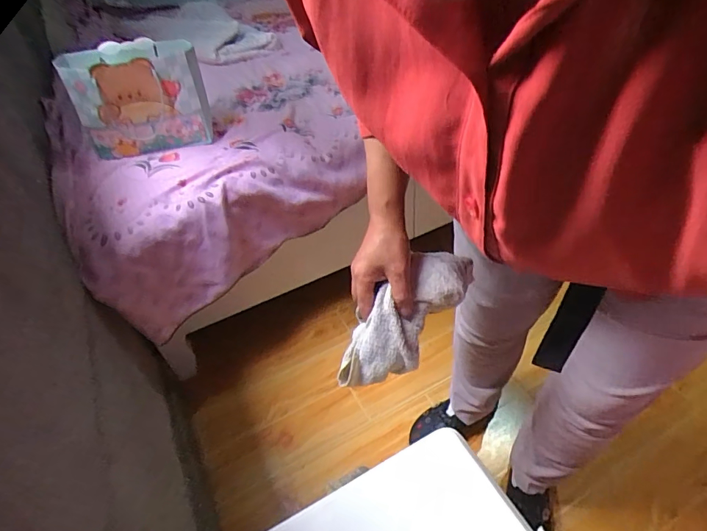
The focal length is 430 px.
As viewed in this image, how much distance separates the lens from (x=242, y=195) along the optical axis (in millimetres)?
864

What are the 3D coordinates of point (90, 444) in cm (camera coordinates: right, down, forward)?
(-33.5, 22.7, 54.7)

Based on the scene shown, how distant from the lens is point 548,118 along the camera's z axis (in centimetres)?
17.8

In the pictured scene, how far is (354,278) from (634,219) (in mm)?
345

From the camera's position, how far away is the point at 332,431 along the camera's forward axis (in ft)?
3.434

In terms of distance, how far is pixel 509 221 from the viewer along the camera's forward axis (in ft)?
0.774

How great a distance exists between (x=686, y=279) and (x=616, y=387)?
1.362 ft

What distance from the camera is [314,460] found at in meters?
1.000

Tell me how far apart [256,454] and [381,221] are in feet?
2.556

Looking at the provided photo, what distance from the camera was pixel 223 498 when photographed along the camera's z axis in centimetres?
94.1

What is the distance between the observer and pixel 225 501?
3.071 feet

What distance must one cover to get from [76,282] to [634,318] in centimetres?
80.9

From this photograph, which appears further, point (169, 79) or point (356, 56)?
point (169, 79)

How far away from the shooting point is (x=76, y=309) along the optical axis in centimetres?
68.4

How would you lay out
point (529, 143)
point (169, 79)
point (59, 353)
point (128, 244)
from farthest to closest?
point (169, 79) > point (128, 244) > point (59, 353) > point (529, 143)

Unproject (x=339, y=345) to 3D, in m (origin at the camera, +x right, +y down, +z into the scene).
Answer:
(-0.039, 0.231, 1.246)

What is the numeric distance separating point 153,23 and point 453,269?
1618mm

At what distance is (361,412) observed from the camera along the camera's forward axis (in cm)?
106.7

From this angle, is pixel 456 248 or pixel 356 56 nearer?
pixel 356 56

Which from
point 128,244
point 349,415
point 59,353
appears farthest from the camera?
point 349,415

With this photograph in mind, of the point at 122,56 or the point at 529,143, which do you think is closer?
the point at 529,143

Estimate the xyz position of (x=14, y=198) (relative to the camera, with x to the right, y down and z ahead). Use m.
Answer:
(-0.464, -0.091, 0.589)

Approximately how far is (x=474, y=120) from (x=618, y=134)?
69mm
